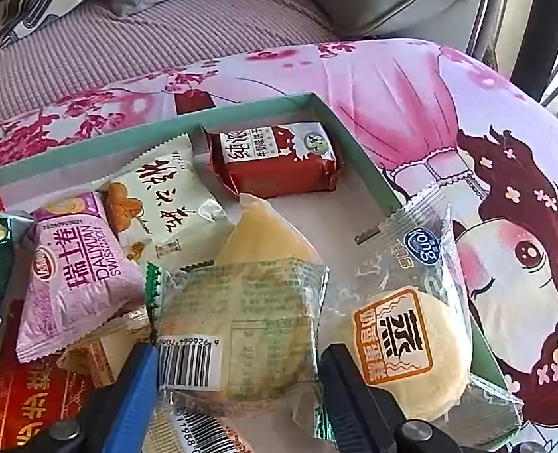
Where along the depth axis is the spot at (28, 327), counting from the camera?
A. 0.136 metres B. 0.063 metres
A.
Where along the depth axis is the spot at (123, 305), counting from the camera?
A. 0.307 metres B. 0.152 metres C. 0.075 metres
B.
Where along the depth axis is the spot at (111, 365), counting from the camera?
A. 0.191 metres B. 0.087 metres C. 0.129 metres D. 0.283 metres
C.
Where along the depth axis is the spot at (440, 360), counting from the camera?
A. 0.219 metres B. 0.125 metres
B.
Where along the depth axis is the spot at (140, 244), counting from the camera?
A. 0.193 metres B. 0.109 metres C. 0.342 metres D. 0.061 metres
A.
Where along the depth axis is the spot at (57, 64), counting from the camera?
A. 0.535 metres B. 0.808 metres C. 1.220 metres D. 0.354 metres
D.
